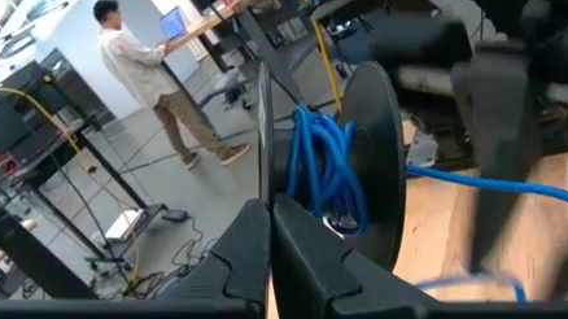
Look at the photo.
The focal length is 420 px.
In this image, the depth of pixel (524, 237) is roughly 1.7 feet.
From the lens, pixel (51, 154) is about 8.1 feet away.
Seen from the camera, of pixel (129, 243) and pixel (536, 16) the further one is pixel (129, 243).
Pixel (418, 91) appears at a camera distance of 0.8 feet.
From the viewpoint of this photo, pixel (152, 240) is 9.8 feet away.
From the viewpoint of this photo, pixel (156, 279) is 8.2 feet away.
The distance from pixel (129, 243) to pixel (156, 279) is 1.6 feet.
